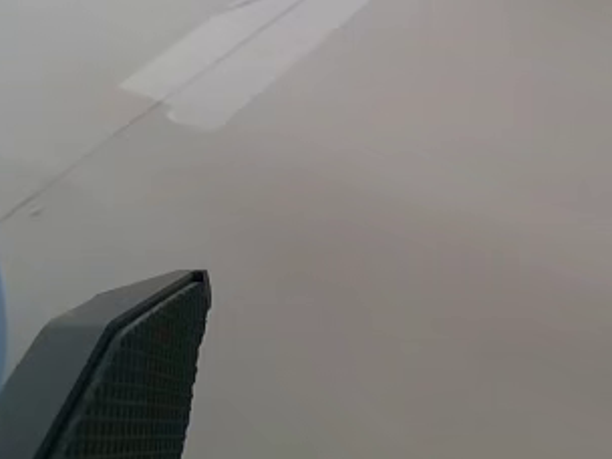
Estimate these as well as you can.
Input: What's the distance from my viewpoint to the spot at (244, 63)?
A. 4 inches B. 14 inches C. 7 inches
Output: B
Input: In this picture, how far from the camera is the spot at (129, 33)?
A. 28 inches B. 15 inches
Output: B
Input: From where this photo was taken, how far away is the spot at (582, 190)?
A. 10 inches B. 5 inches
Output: A
